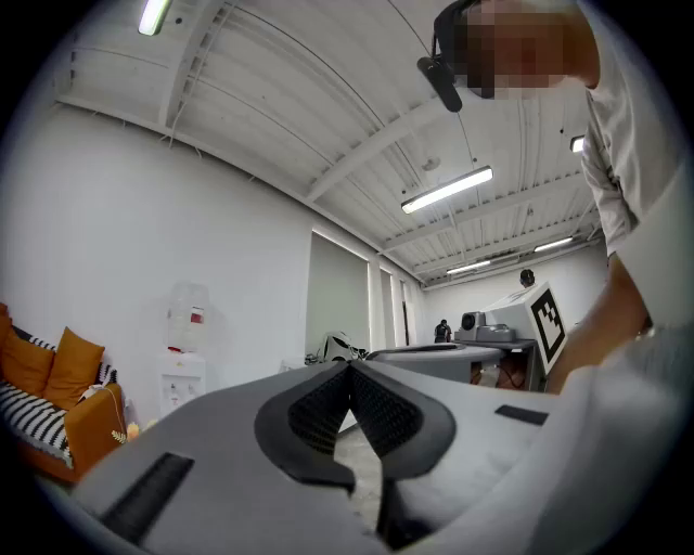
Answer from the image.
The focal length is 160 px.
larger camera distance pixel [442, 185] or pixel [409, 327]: pixel [409, 327]
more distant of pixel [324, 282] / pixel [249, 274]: pixel [324, 282]
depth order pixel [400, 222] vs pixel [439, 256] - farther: pixel [439, 256]
